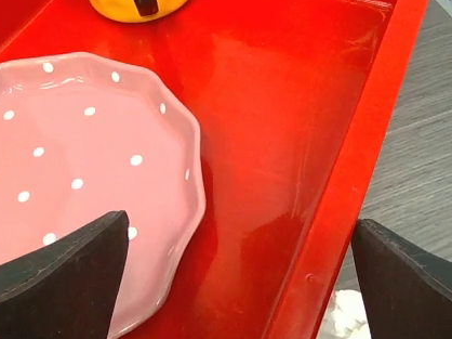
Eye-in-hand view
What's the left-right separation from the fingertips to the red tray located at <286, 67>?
right by 2.8cm
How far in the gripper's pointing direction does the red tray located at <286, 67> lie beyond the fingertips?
14.6cm
